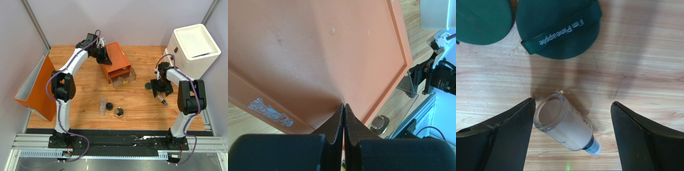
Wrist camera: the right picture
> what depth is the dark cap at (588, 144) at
The estimated depth of the dark cap at (588, 144) from the camera is 15.3 cm.
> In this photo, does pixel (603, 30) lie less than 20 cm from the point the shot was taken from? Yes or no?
yes
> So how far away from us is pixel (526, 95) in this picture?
The distance between the lens and pixel (526, 95) is 14.9 cm.
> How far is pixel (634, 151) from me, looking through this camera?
From where the picture was taken, pixel (634, 151) is about 8.9 cm away.
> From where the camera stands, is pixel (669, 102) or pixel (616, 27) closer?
Of pixel (669, 102) and pixel (616, 27), the shallower in depth is pixel (616, 27).
